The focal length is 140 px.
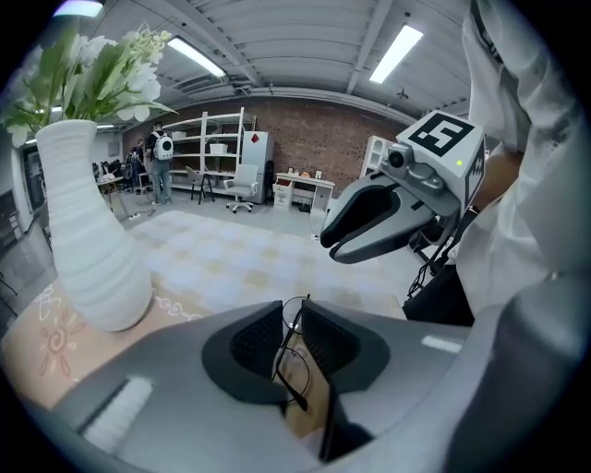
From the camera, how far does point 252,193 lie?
2.537m

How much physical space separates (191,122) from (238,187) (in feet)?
7.333

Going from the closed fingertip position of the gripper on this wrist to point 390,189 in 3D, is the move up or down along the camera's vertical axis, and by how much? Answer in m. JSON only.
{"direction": "up", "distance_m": 0.100}

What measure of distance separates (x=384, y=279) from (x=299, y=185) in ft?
10.223

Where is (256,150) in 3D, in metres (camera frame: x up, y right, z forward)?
(1.664, -0.703, 2.525)

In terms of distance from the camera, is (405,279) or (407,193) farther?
(405,279)

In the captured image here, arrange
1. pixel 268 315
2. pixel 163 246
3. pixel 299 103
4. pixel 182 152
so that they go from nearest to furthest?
pixel 268 315
pixel 163 246
pixel 299 103
pixel 182 152

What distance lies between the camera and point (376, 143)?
2469mm

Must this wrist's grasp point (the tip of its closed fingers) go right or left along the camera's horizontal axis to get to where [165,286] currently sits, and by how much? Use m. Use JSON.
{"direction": "left", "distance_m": 0.186}

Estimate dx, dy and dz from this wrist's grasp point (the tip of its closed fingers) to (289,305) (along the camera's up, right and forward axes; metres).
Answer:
(-0.044, -0.010, 0.061)

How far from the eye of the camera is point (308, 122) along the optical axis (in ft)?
8.709

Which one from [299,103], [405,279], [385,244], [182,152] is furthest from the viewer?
[182,152]

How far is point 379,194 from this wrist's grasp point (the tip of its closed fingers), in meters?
0.136

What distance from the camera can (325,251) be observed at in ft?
0.979

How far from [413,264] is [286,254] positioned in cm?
261.6

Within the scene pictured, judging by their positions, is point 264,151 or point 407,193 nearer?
point 407,193

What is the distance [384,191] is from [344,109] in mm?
3723

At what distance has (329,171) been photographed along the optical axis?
121.18 inches

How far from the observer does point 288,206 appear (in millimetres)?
2982

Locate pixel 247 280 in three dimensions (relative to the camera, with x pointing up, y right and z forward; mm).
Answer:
(-72, -66, 197)

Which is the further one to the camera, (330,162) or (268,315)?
(330,162)

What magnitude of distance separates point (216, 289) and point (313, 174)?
133.97 inches

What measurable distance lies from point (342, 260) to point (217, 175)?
11.714 feet

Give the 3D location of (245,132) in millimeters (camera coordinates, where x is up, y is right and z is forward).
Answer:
(2033, -933, 2393)

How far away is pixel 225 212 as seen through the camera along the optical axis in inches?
95.00

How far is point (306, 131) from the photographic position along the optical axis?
2758mm

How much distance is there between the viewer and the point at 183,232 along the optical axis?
0.892 ft
